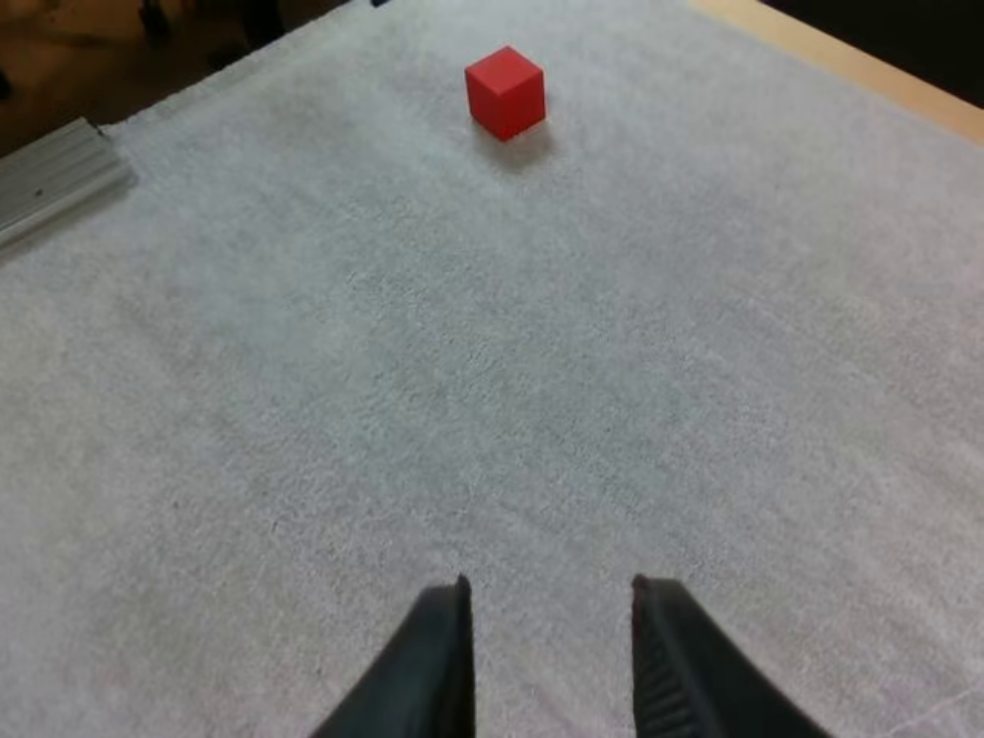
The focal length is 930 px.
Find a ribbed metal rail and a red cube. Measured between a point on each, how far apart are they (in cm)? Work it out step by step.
Ribbed metal rail: at (53, 176), depth ≈ 65.3 cm
Red cube: at (506, 93), depth ≈ 63.2 cm
Offset in the image plane ≈ 31.8 cm
Depth offset = 65.3 - 63.2 = 2.1 cm
Straight-line distance = √(offset in the image plane² + depth offset²) = √(31.8² + 2.1²) = 31.9 cm
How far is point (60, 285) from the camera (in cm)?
60.9
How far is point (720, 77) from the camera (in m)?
0.68
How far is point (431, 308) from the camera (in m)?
0.57
